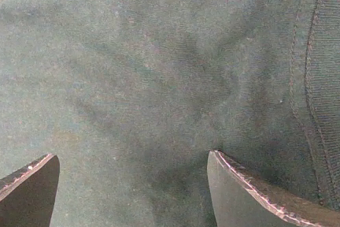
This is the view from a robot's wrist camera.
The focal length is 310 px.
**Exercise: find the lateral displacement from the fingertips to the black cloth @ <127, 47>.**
left 4 millimetres

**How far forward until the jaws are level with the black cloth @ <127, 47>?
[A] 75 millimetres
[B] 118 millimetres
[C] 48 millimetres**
[A]

